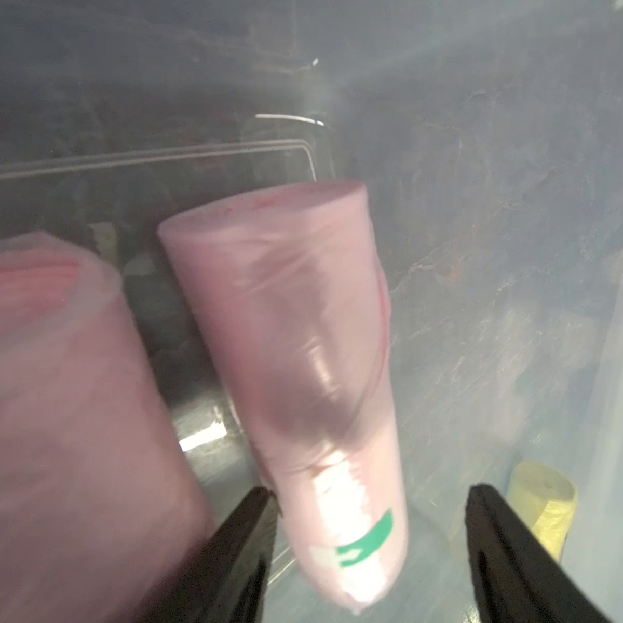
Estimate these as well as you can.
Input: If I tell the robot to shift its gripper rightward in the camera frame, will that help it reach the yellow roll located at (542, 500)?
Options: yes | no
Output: yes
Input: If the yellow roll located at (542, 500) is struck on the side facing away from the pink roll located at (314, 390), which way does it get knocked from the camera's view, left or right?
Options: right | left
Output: left
